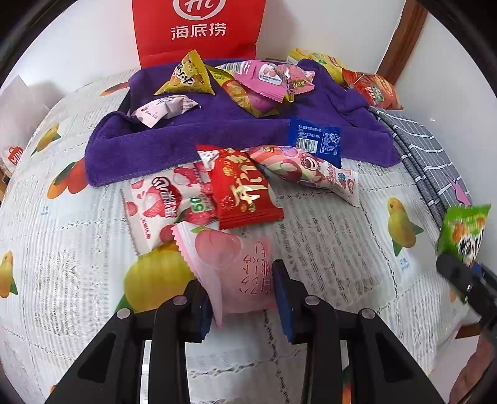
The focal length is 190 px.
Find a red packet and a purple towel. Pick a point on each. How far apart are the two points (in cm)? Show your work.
Red packet: at (242, 193), depth ≈ 12.9 cm
Purple towel: at (217, 130), depth ≈ 14.5 cm
Gap in the image plane ≈ 5.8 cm
Depth gap = 14.5 - 12.9 = 1.6 cm
Distance = sqrt(gap in the image plane^2 + depth gap^2) = sqrt(5.8^2 + 1.6^2) = 6.0 cm
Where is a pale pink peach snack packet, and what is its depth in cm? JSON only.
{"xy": [230, 264], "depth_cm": 10.1}
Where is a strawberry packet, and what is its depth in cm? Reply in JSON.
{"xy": [158, 202], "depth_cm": 12.6}
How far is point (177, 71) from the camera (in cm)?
18.7
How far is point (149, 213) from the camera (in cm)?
12.5
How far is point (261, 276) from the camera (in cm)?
10.5
